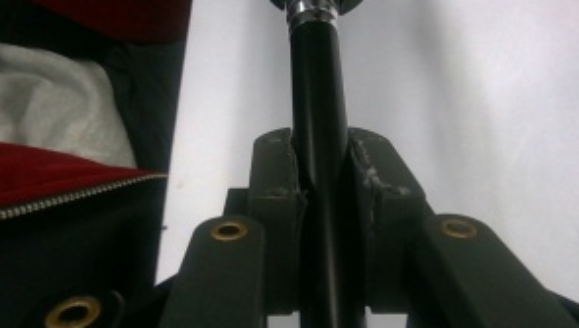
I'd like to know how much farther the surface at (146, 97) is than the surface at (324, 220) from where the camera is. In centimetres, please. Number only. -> 18.9
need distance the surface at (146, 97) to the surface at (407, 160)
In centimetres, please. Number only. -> 18.3
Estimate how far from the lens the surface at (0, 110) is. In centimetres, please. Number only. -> 23.4
